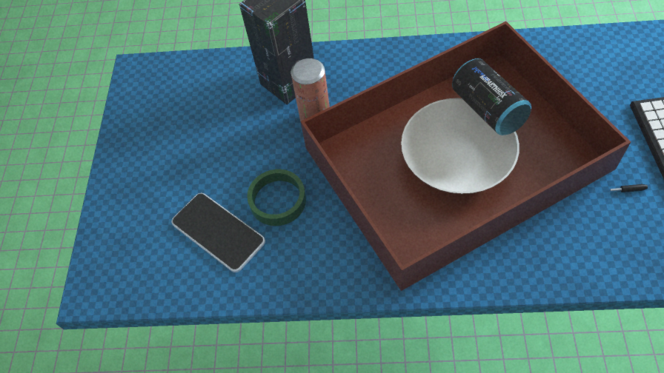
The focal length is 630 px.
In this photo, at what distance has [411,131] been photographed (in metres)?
1.03

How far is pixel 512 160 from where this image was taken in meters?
0.98

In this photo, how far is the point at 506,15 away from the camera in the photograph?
2.12 m

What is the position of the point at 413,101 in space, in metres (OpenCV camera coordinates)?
(0.142, -0.148, 1.100)

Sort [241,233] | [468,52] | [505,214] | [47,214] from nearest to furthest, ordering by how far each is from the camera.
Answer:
[505,214] → [241,233] → [468,52] → [47,214]

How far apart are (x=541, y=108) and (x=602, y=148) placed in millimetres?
126

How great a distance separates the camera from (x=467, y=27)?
2.11m

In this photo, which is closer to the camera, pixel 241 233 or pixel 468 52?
pixel 241 233

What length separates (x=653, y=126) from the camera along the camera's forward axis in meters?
1.02

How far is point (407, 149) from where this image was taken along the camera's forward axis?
101.3 centimetres

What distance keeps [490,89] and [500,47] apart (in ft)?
0.66

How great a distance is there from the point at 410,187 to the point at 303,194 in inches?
6.77

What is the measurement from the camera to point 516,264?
931 mm

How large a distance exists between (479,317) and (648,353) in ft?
1.31

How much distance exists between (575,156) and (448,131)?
0.20 metres

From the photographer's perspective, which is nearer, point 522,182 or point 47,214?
point 522,182

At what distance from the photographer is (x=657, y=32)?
114.2 cm

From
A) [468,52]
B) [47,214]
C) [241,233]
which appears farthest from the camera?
[47,214]

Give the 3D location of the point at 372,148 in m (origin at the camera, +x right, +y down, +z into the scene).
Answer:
(0.067, -0.064, 1.056)

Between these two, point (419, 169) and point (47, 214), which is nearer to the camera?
point (419, 169)

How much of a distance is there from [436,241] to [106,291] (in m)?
0.51

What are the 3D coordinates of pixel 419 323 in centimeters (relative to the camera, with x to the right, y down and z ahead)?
(22.2, 34.6, 159.7)

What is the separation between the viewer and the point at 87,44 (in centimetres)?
220.9
